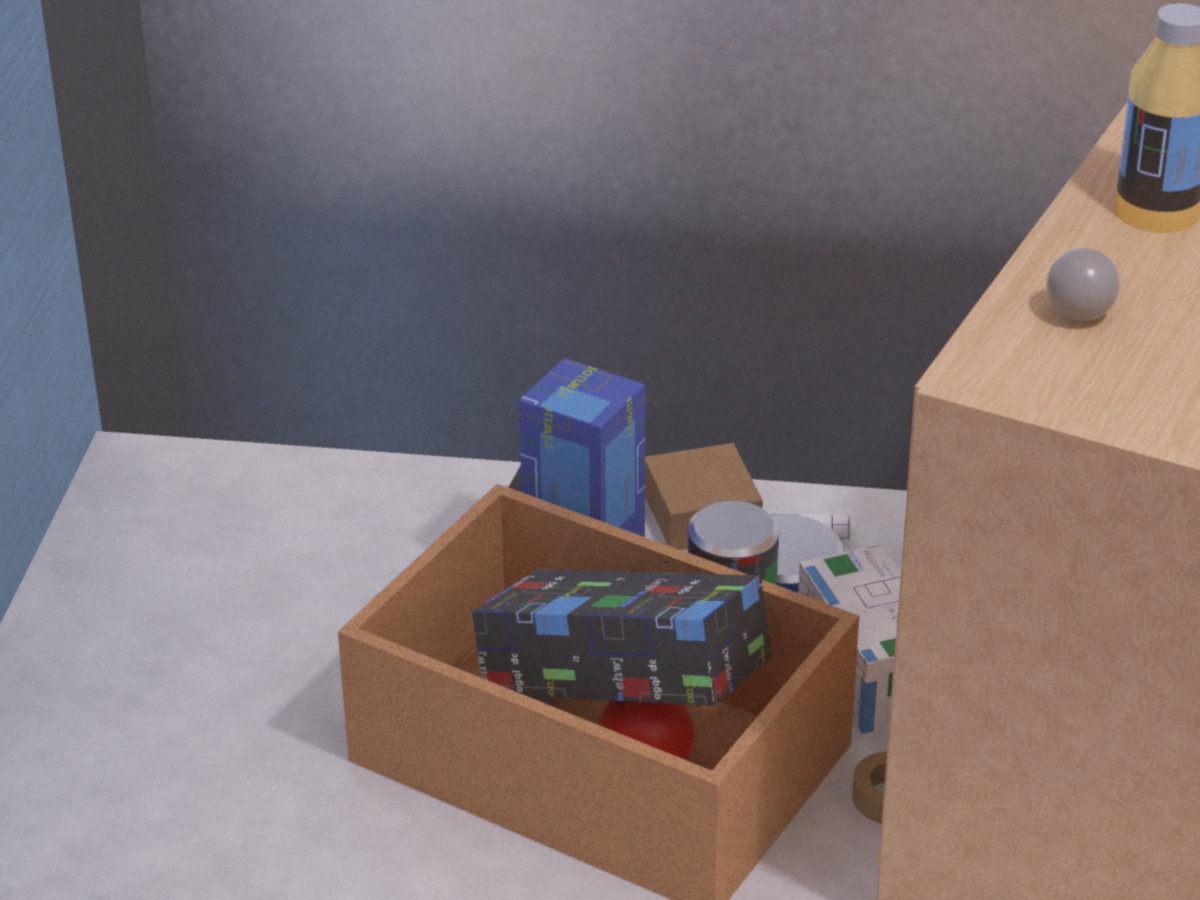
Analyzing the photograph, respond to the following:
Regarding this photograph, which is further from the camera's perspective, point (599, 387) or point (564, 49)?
point (564, 49)

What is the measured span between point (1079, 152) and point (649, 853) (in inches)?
32.85

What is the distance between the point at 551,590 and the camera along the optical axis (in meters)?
1.846

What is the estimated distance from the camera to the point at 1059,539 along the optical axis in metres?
1.513

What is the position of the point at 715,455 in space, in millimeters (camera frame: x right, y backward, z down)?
(93, -2126, 4)

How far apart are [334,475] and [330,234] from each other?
347 mm

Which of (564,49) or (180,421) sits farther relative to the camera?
(180,421)

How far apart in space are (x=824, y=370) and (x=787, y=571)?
0.480m

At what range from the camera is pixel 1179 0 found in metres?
2.192

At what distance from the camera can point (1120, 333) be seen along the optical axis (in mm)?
1554

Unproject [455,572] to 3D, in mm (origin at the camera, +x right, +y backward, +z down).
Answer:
(-105, -1922, 89)

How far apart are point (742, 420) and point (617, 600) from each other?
71.7cm

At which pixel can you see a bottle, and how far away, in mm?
(1163, 129), 1605 mm

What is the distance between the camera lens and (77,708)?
6.359 feet

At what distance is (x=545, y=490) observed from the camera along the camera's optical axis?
6.372ft

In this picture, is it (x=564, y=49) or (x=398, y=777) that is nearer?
(x=398, y=777)

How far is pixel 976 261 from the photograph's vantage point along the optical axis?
7.753ft

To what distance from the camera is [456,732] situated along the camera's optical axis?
1.807 metres
